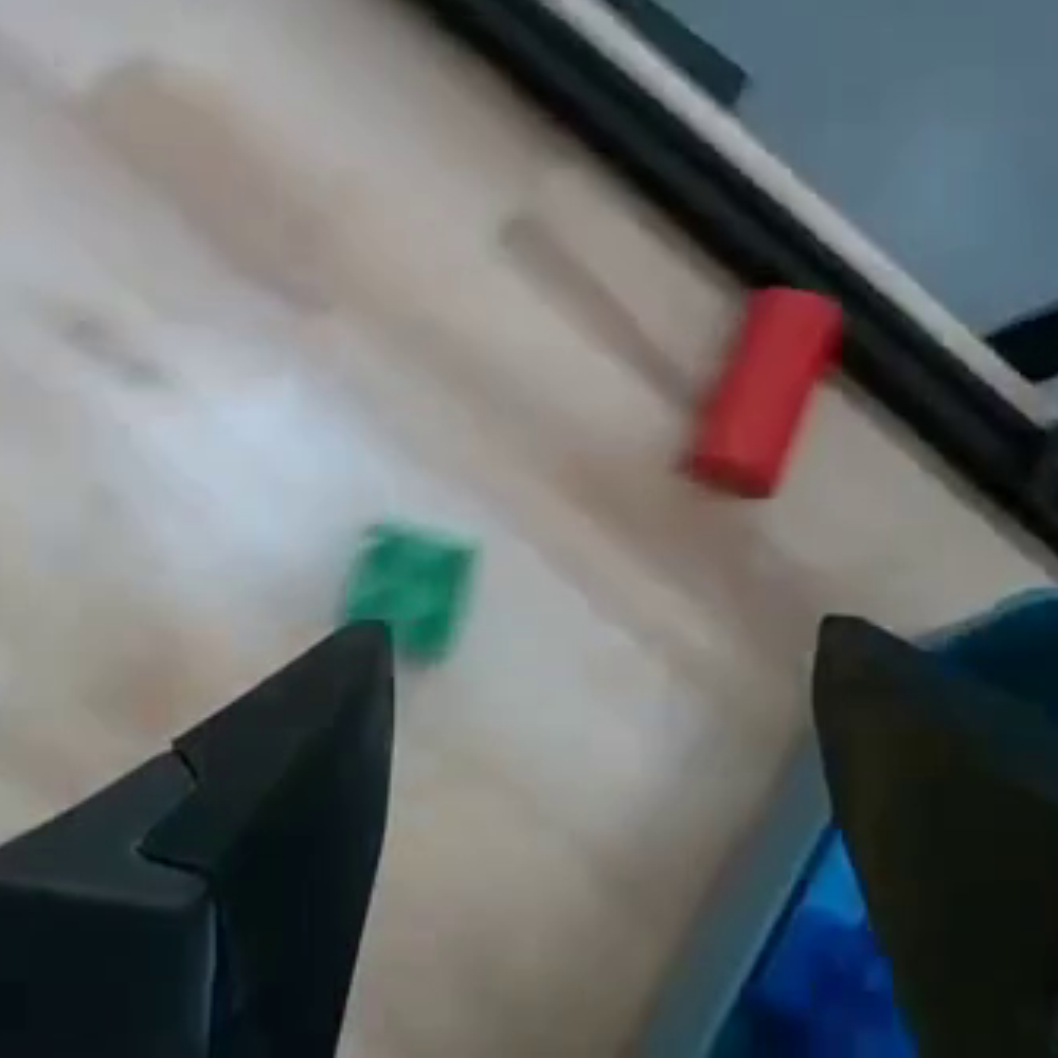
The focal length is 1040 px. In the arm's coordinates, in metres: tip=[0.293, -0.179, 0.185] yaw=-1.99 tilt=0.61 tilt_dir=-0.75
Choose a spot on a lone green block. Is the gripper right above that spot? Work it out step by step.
Lone green block: at (414, 586)
Where the gripper would land: (383, 694)
Error right in the image ~ 0.005 m
Error up in the image ~ 0.028 m
Image right, in the arm's axes = (cos(yaw), sin(yaw)) = (cos(-1.99), sin(-1.99)) = (-0.407, -0.913)
Image up, in the arm's axes = (-sin(yaw), cos(yaw)) = (0.913, -0.407)
Move = error right * image right + error up * image up = 0.005 * (-0.407, -0.913) + 0.028 * (0.913, -0.407) = (0.024, -0.016) m
New position = tip + move = (0.293, -0.179) + (0.024, -0.016) = (0.317, -0.195) m
Distance to move = sqrt(0.024**2 + (-0.016)**2) = 0.029 m
Lined up (within 0.02 m)? 0.029 >= 0.02, so no
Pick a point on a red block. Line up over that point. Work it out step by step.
Red block: at (764, 392)
Where the gripper would land: (383, 694)
Error right in the image ~ 0.108 m
Error up in the image ~ 0.090 m
Image right, in the arm's axes = (cos(yaw), sin(yaw)) = (cos(-1.99), sin(-1.99)) = (-0.407, -0.913)
Image up, in the arm's axes = (-sin(yaw), cos(yaw)) = (0.913, -0.407)
Move = error right * image right + error up * image up = 0.108 * (-0.407, -0.913) + 0.090 * (0.913, -0.407) = (0.038, -0.135) m
New position = tip + move = (0.293, -0.179) + (0.038, -0.135) = (0.331, -0.314) m
Distance to move = sqrt(0.038**2 + (-0.135)**2) = 0.140 m
Lined up before moving (within 0.02 m)? 0.140 >= 0.02, so no
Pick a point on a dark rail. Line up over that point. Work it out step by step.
Dark rail: at (868, 328)
Where the gripper would land: (383, 694)
Error right in the image ~ 0.150 m
Error up in the image ~ 0.116 m
Image right, in the arm's axes = (cos(yaw), sin(yaw)) = (cos(-1.99), sin(-1.99)) = (-0.407, -0.913)
Image up, in the arm's axes = (-sin(yaw), cos(yaw)) = (0.913, -0.407)
Move = error right * image right + error up * image up = 0.150 * (-0.407, -0.913) + 0.116 * (0.913, -0.407) = (0.045, -0.184) m
New position = tip + move = (0.293, -0.179) + (0.045, -0.184) = (0.338, -0.363) m
Distance to move = sqrt(0.045**2 + (-0.184)**2) = 0.189 m
Lined up before moving (within 0.02 m)? 0.189 >= 0.02, so no
